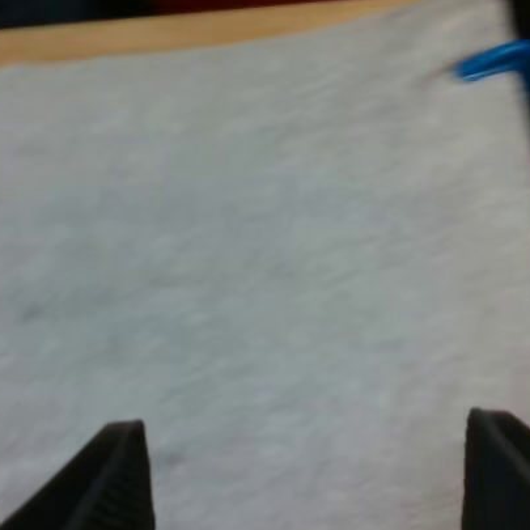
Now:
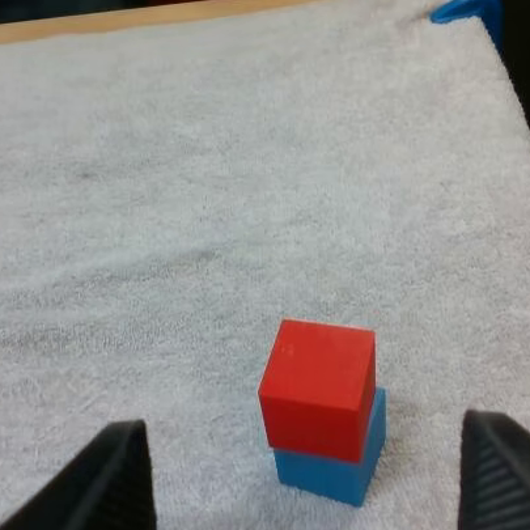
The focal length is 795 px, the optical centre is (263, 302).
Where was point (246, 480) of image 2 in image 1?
out of view
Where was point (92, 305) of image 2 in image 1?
hidden
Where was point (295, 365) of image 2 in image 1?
out of view
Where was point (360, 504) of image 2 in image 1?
out of view
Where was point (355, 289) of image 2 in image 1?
[354, 519]
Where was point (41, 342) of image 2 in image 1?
out of view
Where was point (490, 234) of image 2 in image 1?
hidden
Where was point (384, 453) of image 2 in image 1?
out of view
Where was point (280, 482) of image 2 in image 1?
out of view
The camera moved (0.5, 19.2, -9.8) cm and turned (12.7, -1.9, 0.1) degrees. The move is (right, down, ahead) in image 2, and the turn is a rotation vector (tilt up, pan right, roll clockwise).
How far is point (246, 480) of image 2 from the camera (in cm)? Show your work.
Match in image 1: out of view, so can't triangulate
Estimated depth ≈ 37.3 cm
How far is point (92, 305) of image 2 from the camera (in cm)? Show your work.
Match in image 1: hidden, so can't triangulate
Estimated depth ≈ 46.1 cm
